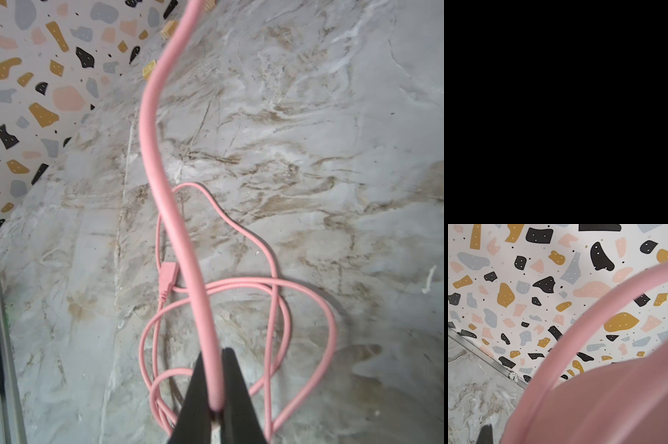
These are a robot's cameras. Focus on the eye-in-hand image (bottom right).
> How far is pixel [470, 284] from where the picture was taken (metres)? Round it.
0.41 metres
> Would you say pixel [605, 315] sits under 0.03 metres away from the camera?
Nope
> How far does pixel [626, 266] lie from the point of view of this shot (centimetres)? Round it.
39 centimetres
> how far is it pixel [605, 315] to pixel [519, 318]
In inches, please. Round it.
17 inches
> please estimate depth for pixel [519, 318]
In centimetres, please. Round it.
48 centimetres
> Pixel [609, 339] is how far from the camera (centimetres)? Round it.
53 centimetres
